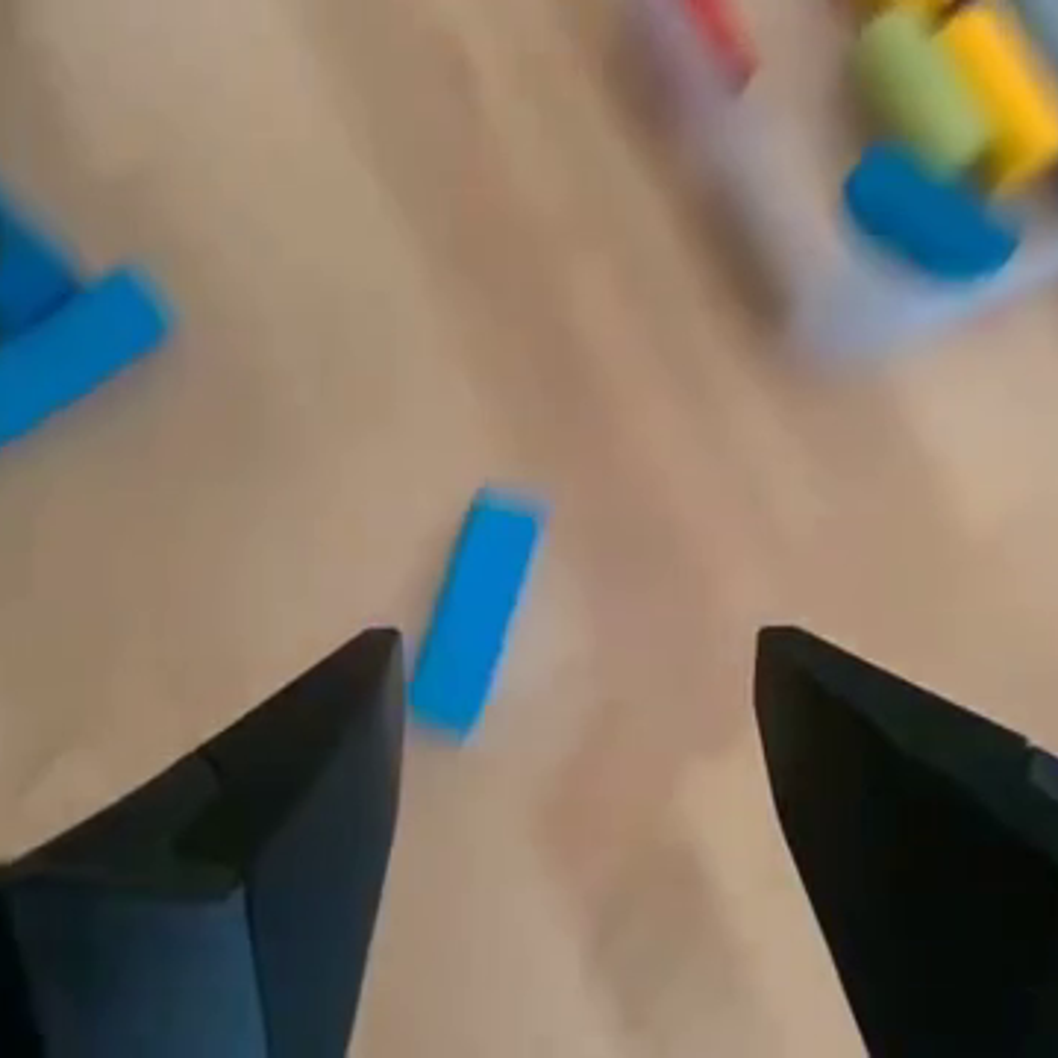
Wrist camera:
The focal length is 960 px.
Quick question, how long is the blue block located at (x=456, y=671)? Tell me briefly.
The length of the blue block located at (x=456, y=671) is about 78 millimeters.
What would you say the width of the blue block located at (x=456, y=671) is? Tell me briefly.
The width across the blue block located at (x=456, y=671) works out to 24 millimeters.
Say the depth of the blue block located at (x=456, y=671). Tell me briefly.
In this image, the depth of the blue block located at (x=456, y=671) is roughly 301 millimeters.
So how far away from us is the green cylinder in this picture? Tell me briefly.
The range from the camera to the green cylinder is 329 millimeters.
